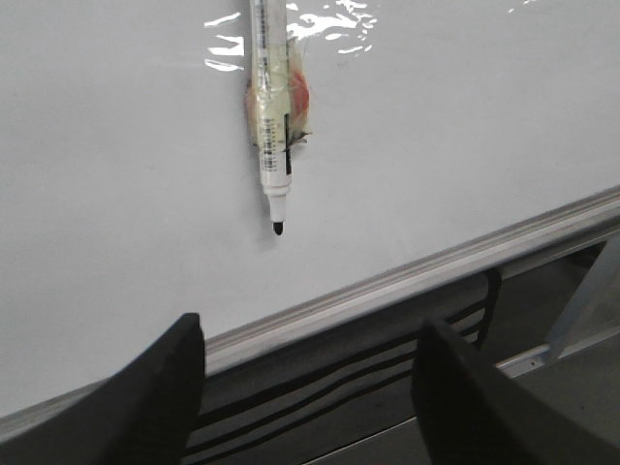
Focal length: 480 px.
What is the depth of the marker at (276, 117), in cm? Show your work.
Physical size ~ 1.6 cm
Edge pixels: (254, 117), (289, 117)
Apparent size = 289 - 254 = 35 px
Depth = focal length * physical size / apparent size = 480 * 1.6 / 35 = 21.9 cm
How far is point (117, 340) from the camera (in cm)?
24.6
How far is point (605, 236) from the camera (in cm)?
41.6
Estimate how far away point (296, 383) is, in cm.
39.0
